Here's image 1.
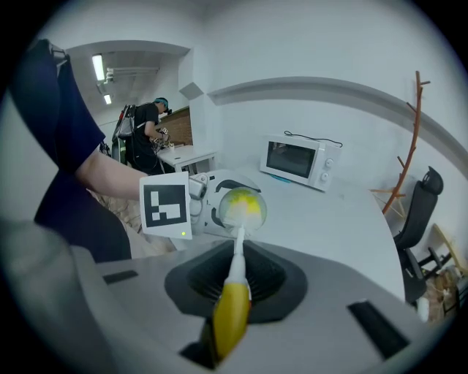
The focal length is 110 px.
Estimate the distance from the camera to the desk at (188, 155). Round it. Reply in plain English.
The depth of the desk at (188, 155) is 4 ft.
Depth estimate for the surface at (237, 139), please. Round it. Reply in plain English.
The photo places the surface at (237, 139) at a depth of 4 ft.
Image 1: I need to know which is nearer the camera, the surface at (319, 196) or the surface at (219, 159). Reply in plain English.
Between the surface at (319, 196) and the surface at (219, 159), the lens is nearest to the surface at (319, 196).
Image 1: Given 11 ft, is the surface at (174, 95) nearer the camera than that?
Yes.
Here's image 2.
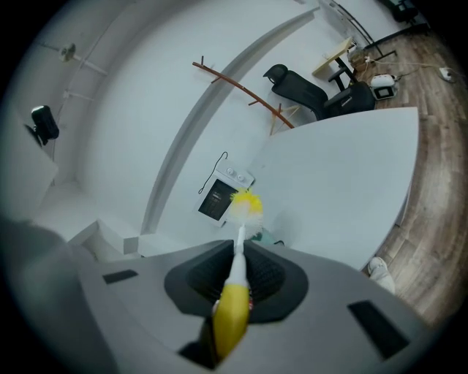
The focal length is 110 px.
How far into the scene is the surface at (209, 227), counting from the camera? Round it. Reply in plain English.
The depth of the surface at (209, 227) is 4 ft.
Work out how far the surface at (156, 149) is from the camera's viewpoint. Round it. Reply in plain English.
Along the camera's viewing axis, the surface at (156, 149) is 3 ft out.
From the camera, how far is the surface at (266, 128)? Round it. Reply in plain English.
The estimated depth of the surface at (266, 128) from the camera is 3 ft.
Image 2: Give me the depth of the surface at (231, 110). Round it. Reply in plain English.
Relative to the camera, the surface at (231, 110) sits at a depth of 3 ft.
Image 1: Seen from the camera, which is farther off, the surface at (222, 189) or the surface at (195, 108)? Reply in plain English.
Measured from the camera, the farther of the surface at (222, 189) and the surface at (195, 108) is the surface at (195, 108).
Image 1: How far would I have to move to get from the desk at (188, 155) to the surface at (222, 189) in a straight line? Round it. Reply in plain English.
The 3D distance between the desk at (188, 155) and the surface at (222, 189) comes to 4 ft.
